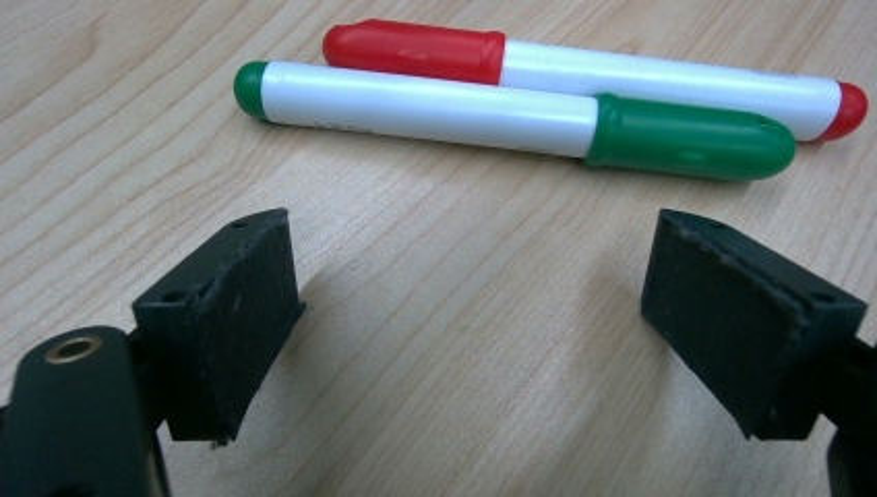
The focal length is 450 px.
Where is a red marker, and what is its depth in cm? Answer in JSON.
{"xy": [818, 104], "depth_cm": 10.7}
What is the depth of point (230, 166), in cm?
11.5
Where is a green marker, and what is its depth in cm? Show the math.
Pixel: (716, 143)
Endpoints: (233, 90), (793, 151)
Span in pixels = sqrt((793 - 233)^2 + (151 - 90)^2) = 563 px
Actual span ≈ 13.3 cm
Depth = focal length * actual span / span in pixels = 450 * 13.3 / 563 = 10.6 cm
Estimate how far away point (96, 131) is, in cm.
12.0
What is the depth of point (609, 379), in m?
0.094
